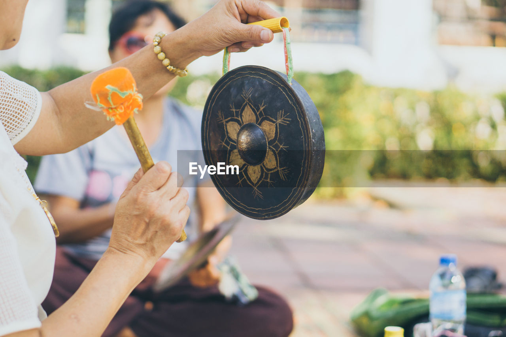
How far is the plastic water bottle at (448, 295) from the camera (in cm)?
212.7
